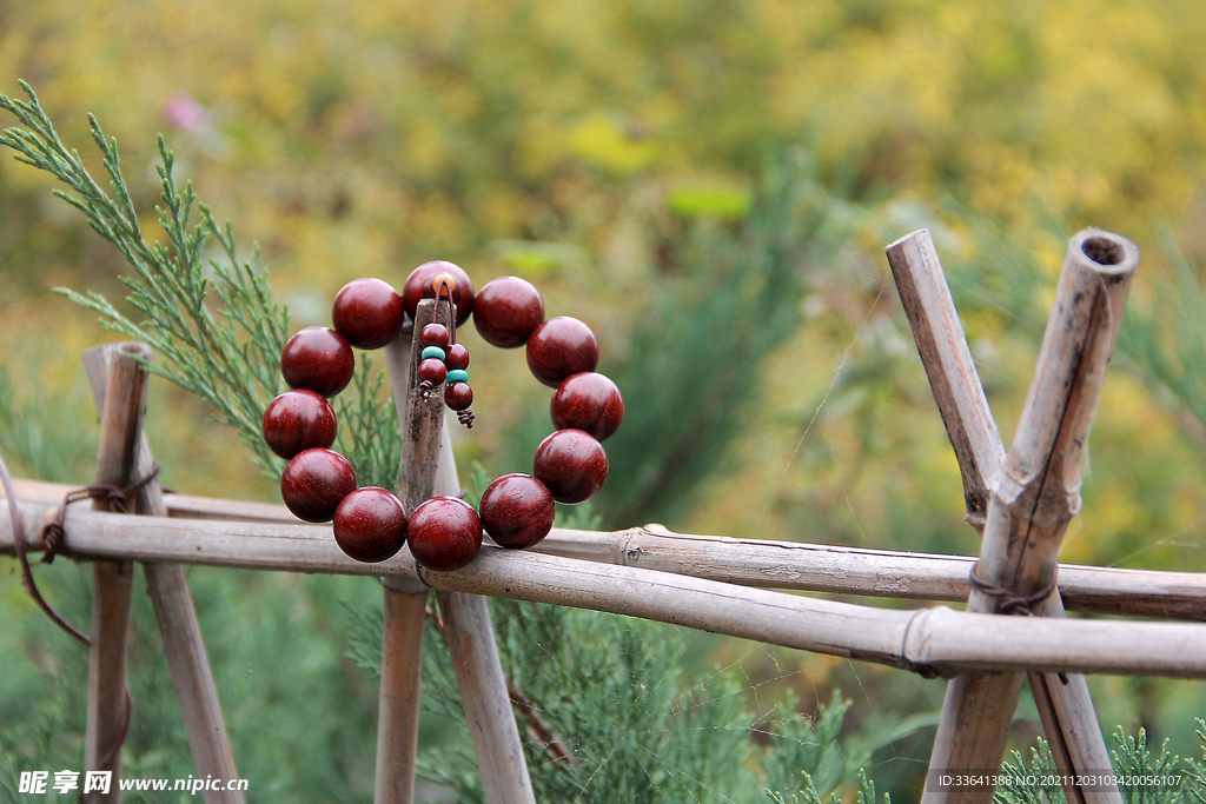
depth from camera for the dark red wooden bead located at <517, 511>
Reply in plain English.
The camera is separated from the dark red wooden bead located at <517, 511> by 25.5 cm.
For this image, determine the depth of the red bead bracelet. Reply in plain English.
The image puts the red bead bracelet at a depth of 25.3 cm.
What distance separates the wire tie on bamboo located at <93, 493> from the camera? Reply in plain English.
The distance between the lens and the wire tie on bamboo located at <93, 493> is 30.7 cm.
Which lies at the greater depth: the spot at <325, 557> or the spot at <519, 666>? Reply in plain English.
Measured from the camera, the farther of the spot at <325, 557> and the spot at <519, 666> is the spot at <519, 666>.
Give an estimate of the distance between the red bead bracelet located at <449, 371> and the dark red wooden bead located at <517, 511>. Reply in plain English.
The distance separating the red bead bracelet located at <449, 371> and the dark red wooden bead located at <517, 511> is roughly 3.9 cm.
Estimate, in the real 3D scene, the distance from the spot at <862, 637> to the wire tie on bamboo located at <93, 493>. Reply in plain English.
The direct distance between the spot at <862, 637> and the wire tie on bamboo located at <93, 493> works out to 23.3 cm.
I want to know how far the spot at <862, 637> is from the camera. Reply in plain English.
Measured from the camera, the spot at <862, 637> is 20.6 cm away.
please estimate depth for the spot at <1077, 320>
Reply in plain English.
The spot at <1077, 320> has a depth from the camera of 19.0 cm.
